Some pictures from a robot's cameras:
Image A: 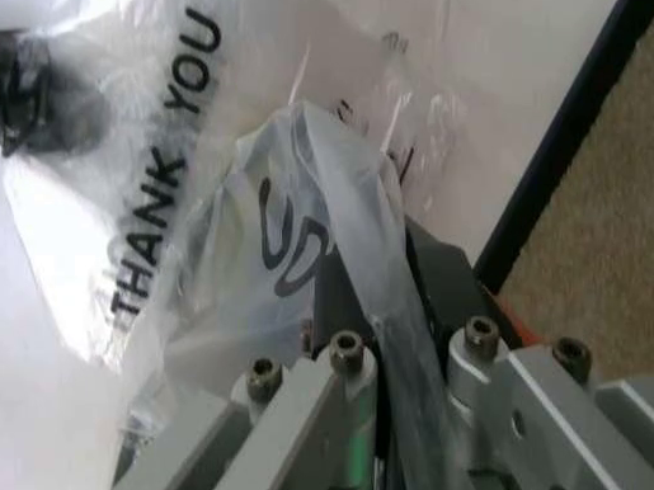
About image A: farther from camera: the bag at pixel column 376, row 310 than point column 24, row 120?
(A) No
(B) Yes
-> (A)
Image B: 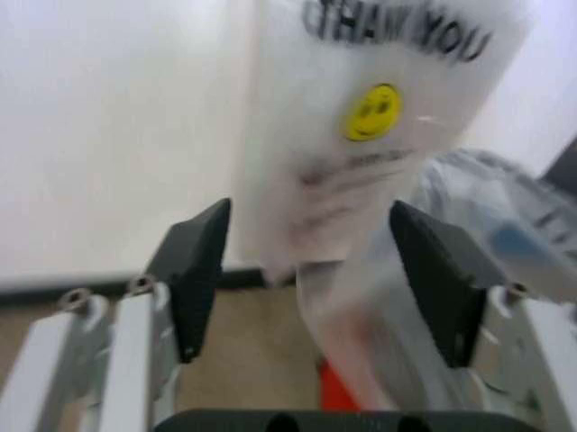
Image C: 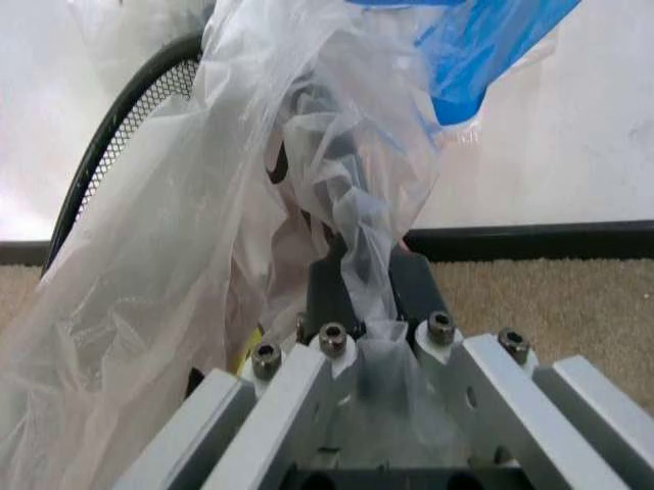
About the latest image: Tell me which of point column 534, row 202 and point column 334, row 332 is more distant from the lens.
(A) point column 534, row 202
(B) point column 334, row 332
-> (A)
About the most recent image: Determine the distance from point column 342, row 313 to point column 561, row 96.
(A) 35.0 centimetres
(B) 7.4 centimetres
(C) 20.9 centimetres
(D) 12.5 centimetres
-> (A)
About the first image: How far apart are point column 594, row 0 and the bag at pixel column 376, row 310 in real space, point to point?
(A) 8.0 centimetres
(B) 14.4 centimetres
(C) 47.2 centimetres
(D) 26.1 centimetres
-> (C)
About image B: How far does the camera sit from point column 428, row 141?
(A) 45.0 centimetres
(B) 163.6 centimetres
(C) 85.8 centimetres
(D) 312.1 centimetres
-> (A)
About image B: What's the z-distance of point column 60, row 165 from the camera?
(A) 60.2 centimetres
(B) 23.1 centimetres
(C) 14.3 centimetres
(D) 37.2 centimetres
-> (D)
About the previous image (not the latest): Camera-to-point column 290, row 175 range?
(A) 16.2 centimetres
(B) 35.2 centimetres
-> (B)
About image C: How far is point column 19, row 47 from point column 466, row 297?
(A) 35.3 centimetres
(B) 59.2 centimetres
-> (B)
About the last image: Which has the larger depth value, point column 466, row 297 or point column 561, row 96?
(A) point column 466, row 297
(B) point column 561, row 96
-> (A)
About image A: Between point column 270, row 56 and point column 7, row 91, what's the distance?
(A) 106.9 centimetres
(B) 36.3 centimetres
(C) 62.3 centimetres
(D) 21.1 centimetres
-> (D)
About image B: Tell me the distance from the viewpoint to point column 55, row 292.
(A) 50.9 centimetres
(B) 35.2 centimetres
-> (A)
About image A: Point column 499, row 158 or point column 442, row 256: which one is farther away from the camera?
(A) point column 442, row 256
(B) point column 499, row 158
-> (B)
